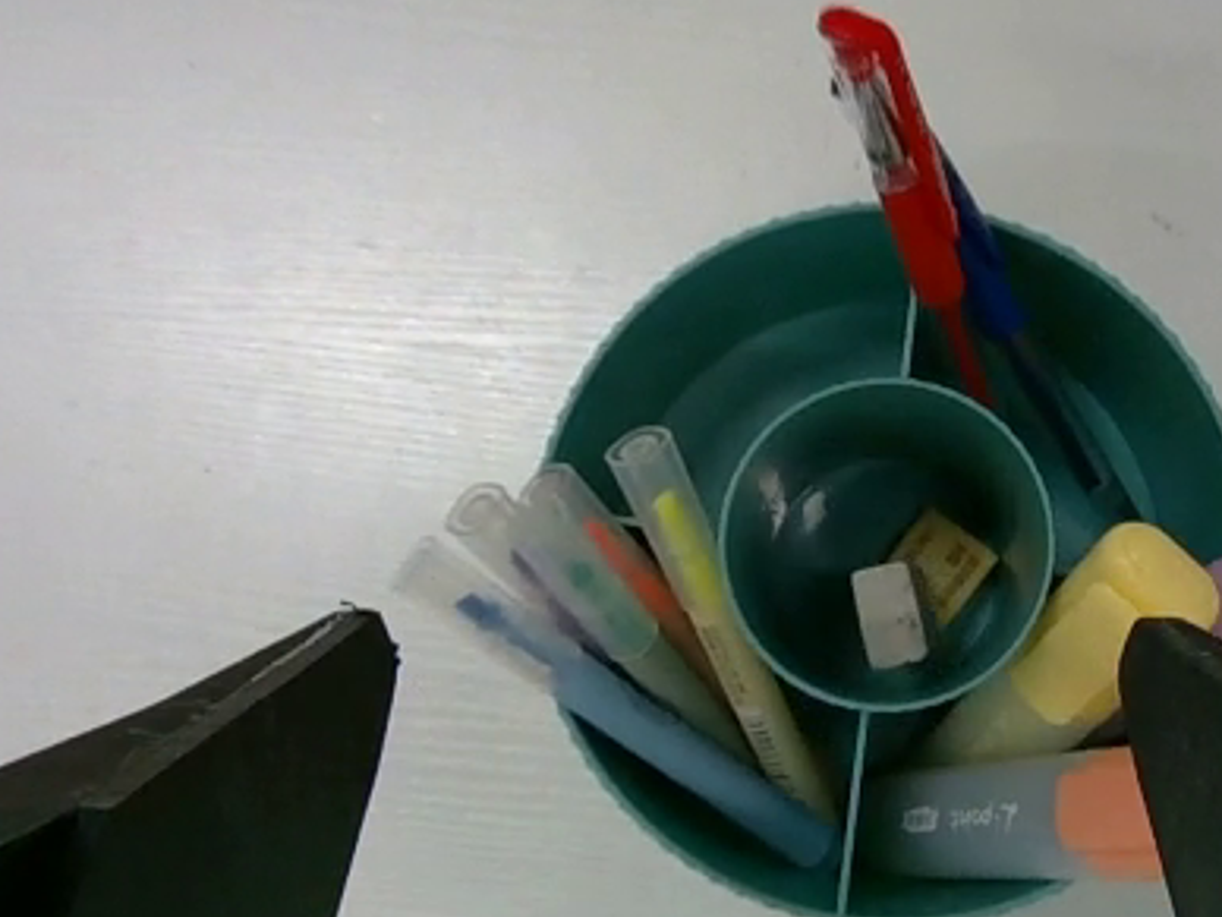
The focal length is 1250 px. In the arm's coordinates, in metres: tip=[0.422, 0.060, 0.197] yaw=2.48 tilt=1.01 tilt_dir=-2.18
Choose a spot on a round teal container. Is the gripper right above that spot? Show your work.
Round teal container: at (792, 313)
Spot straight below the gripper: (791, 648)
Offset right in the image ~ -0.004 m
Offset up in the image ~ 0.087 m
Image right, in the arm's axes = (cos(yaw), sin(yaw)) = (cos(2.48), sin(2.48)) = (-0.789, 0.614)
Image up, in the arm's axes = (-sin(yaw), cos(yaw)) = (-0.614, -0.789)
Move = offset right * image right + offset up * image up = -0.004 * (-0.789, 0.614) + 0.087 * (-0.614, -0.789) = (-0.050, -0.071) m
Target = tip + move = (0.422, 0.060) + (-0.050, -0.071) = (0.372, -0.011) m
Distance to move = sqrt((-0.050)**2 + (-0.071)**2) = 0.087 m
Lined up (within 0.02 m)? 0.087 >= 0.02, so no
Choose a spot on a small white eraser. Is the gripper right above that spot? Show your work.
Small white eraser: at (889, 590)
Spot straight below the gripper: (791, 648)
Offset right in the image ~ 0.019 m
Offset up in the image ~ 0.013 m
Image right, in the arm's axes = (cos(yaw), sin(yaw)) = (cos(2.48), sin(2.48)) = (-0.789, 0.614)
Image up, in the arm's axes = (-sin(yaw), cos(yaw)) = (-0.614, -0.789)
Move = offset right * image right + offset up * image up = 0.019 * (-0.789, 0.614) + 0.013 * (-0.614, -0.789) = (-0.023, 0.001) m
Target = tip + move = (0.422, 0.060) + (-0.023, 0.001) = (0.399, 0.061) m
Distance to move = sqrt((-0.023)**2 + 0.001**2) = 0.023 m
Lined up (within 0.02 m)? 0.023 >= 0.02, so no
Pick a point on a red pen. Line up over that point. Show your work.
Red pen: at (873, 86)
Spot straight below the gripper: (791, 648)
Offset right in the image ~ 0.016 m
Offset up in the image ~ 0.098 m
Image right, in the arm's axes = (cos(yaw), sin(yaw)) = (cos(2.48), sin(2.48)) = (-0.789, 0.614)
Image up, in the arm's axes = (-sin(yaw), cos(yaw)) = (-0.614, -0.789)
Move = offset right * image right + offset up * image up = 0.016 * (-0.789, 0.614) + 0.098 * (-0.614, -0.789) = (-0.073, -0.067) m
Target = tip + move = (0.422, 0.060) + (-0.073, -0.067) = (0.349, -0.007) m
Distance to move = sqrt((-0.073)**2 + (-0.067)**2) = 0.099 m
Lined up before moving (within 0.02 m)? 0.099 >= 0.02, so no
